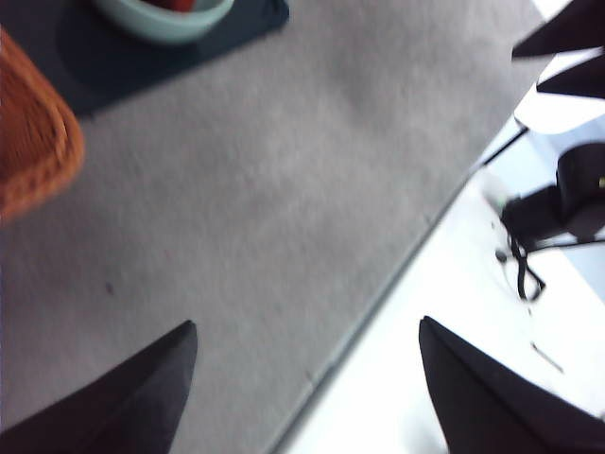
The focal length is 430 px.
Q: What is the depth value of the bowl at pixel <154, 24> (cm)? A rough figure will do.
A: 32 cm
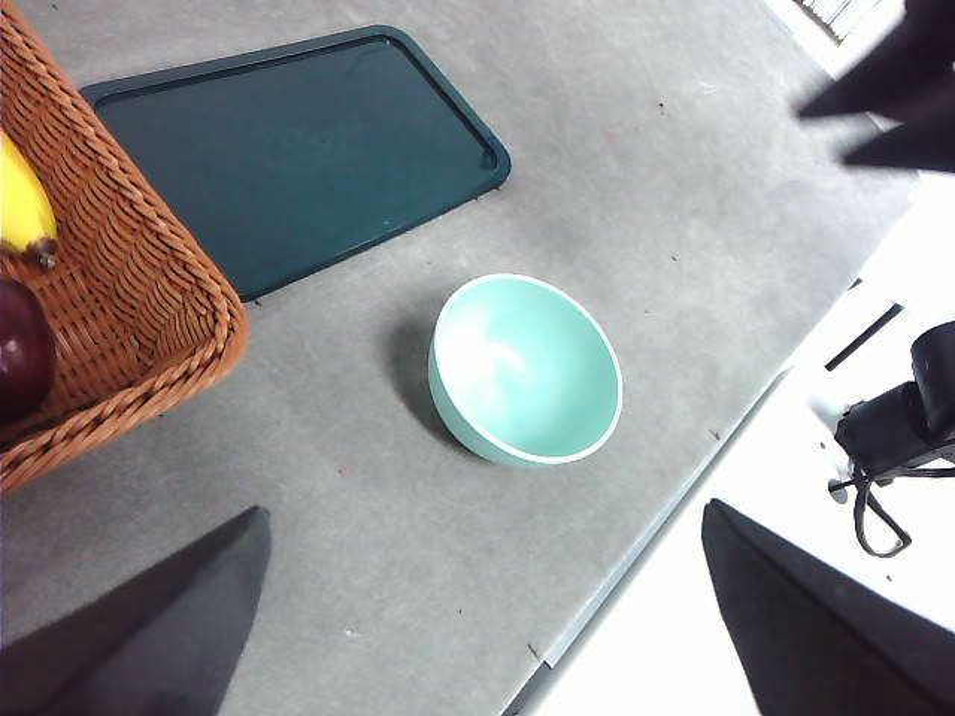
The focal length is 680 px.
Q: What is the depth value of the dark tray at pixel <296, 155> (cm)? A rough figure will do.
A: 45 cm
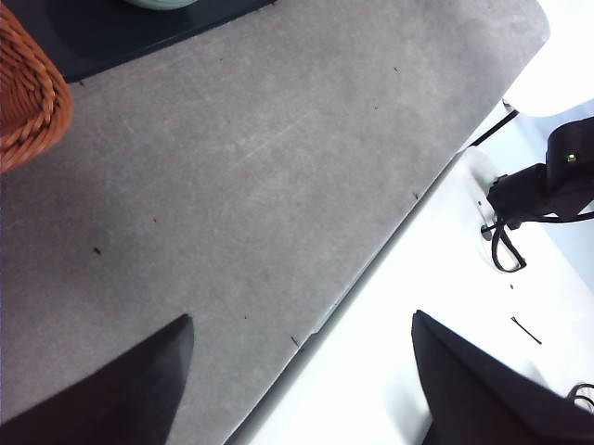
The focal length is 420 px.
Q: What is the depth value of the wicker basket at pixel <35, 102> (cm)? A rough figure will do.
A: 23 cm
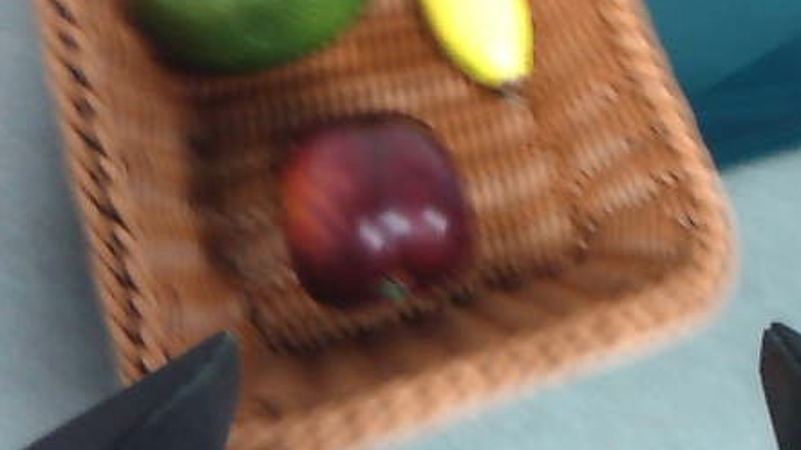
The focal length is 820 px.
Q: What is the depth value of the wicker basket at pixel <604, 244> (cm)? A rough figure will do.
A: 31 cm
